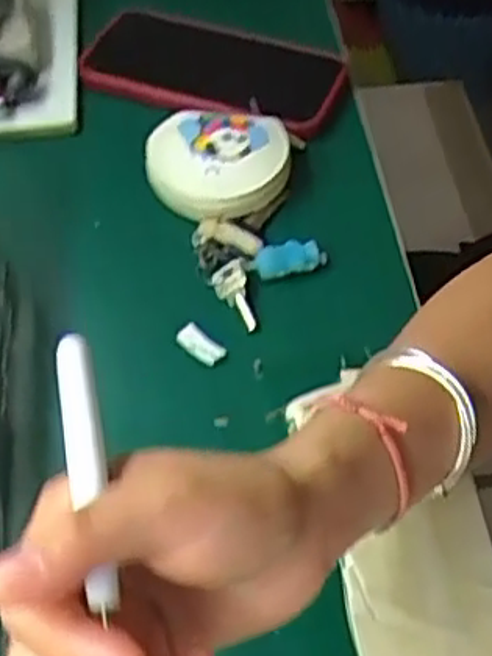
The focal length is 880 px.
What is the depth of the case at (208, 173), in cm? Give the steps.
Edges: (145, 165), (290, 165)
Physical size ~ 8.5 cm
Size in the image = 290 - 145 = 145 px
Distance = focal length * physical size / size in the image = 880 * 8.5 / 145 = 51.6 cm
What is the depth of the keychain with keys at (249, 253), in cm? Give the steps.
Edges: (193, 232), (257, 328)
Physical size ~ 6.3 cm
Size in the image = sqrt((257 - 193)**2 + (328 - 232)**2) = 115 px
Distance = focal length * physical size / size in the image = 880 * 6.3 / 115 = 48.2 cm
